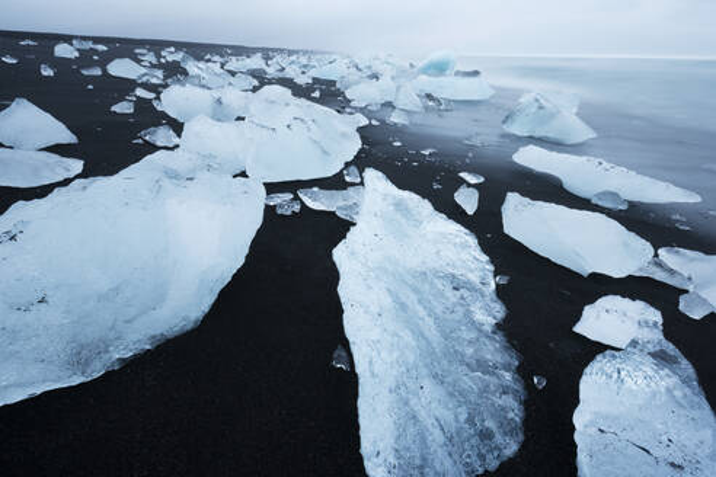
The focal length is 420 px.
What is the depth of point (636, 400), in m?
1.89
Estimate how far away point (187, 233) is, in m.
2.21
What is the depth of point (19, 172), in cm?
284.6
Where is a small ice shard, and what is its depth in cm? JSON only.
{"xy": [600, 178], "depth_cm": 368.3}
